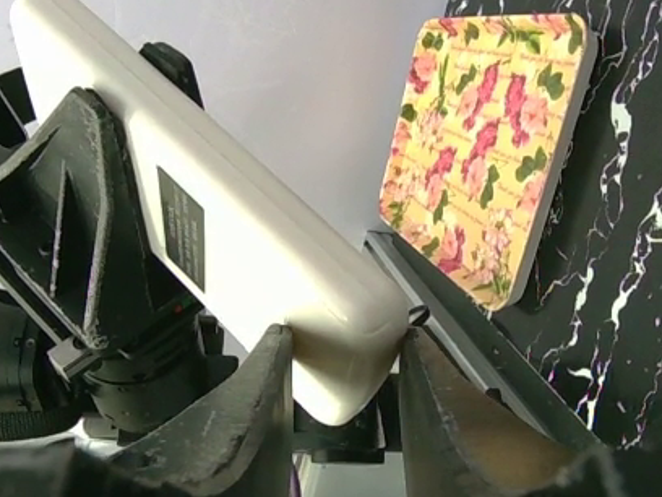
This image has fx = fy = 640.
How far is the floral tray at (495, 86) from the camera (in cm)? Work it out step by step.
Physical size ≈ 21.6 cm
Edge pixels: (444, 270), (515, 16)
Apparent size = √((515 - 444)² + (270 - 16)²) = 264 px
Depth = focal length · physical size / apparent size = 640 · 21.6 / 264 = 52.4 cm
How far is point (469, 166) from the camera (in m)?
0.552
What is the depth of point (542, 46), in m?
0.471
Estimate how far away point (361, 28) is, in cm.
67.3
